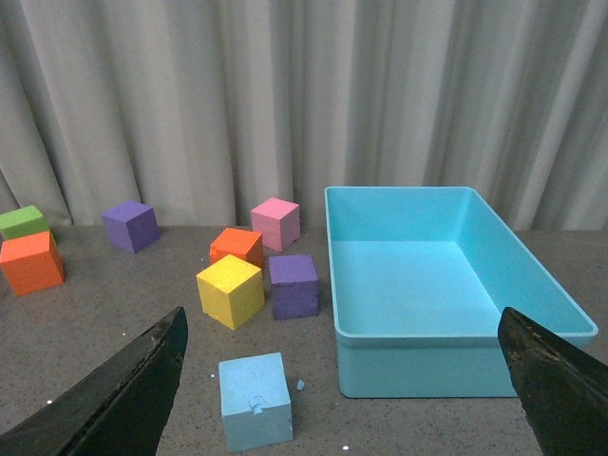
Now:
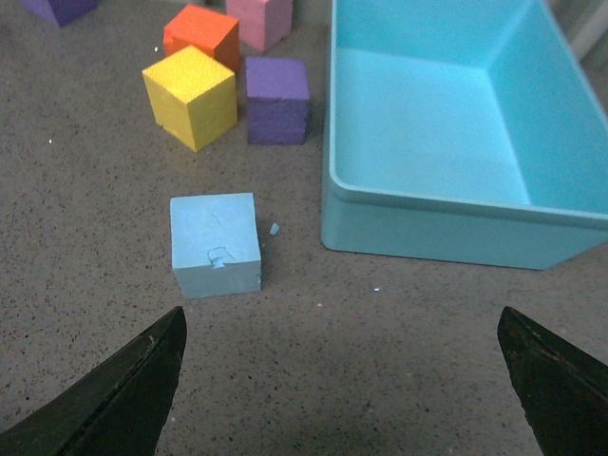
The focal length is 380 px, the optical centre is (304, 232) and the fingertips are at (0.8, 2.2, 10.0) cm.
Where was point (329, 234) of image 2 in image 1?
[345, 383]
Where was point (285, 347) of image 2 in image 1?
out of view
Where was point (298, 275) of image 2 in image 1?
[324, 423]
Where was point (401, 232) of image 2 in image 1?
[406, 372]
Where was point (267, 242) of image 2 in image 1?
[295, 397]
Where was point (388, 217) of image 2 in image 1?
[387, 358]
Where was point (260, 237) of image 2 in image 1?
[289, 390]
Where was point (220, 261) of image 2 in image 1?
[258, 407]
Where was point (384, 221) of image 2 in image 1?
[385, 363]
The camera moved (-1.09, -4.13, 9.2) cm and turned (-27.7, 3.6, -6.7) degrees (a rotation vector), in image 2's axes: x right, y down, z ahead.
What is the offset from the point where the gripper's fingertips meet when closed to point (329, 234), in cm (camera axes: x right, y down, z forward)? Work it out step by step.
Match in image 1: (345, 383)
Lens distortion: small
With the camera's turn undone = (345, 383) rotated by (27.7, -3.6, 6.7) degrees = (312, 194)
Disparity in y = 194 − 234 = -40 px
Pixels from centre = 194 − 232 = -38 px
Depth = (focal length × move down − pixels from centre × move ahead) / disparity = (380 × (-4.13) − (-38) × 9.2) / (-40) = (-1569.4 − (-349.6)) / (-40) = -1219.8 / (-40) = 30.5 cm
Right of the camera = (x − centre x) × depth / focal length = (329 − 304) × 30.5 / 380 = 2.0 cm
Down from the camera = (y − centre y) × depth / focal length = (234 − 232) × 30.5 / 380 = 0.2 cm
From the fingertips = (right, down, depth) − fingertips = (2.0, 0.2, 30.5) − (0.8, 2.2, 10.0) = (1.2, -2.0, 20.5) cm
If I closed now, would that point be between the fingertips? no
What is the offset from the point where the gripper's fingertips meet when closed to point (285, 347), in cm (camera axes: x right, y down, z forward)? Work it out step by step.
Match in image 1: out of view, so can't triangulate
Estimated depth ≈ 28.1 cm
Right of the camera = (x − centre x) × depth / focal length = (285 − 304) × 28.1 / 380 = -1.4 cm
Down from the camera = (y − centre y) × depth / focal length = (347 − 232) × 28.1 / 380 = 8.5 cm
From the fingertips = (right, down, depth) − fingertips = (-1.4, 8.5, 28.1) − (0.8, 2.2, 10.0) = (-2.2, 6.3, 18.1) cm
If I closed now, would that point be between the fingertips? no
